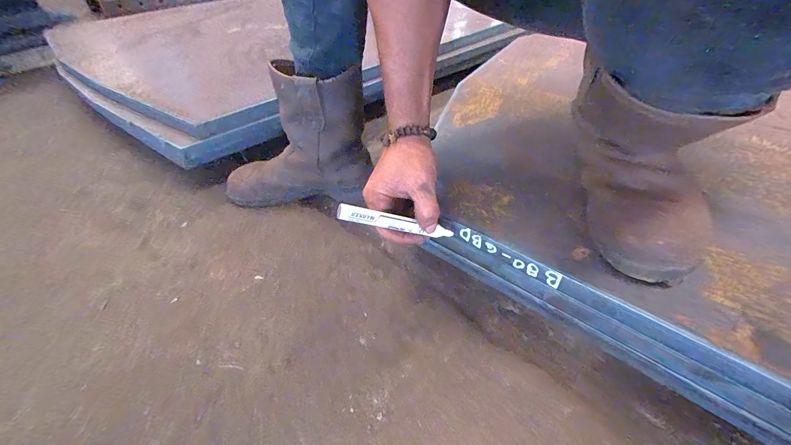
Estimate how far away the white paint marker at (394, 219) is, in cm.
34.6
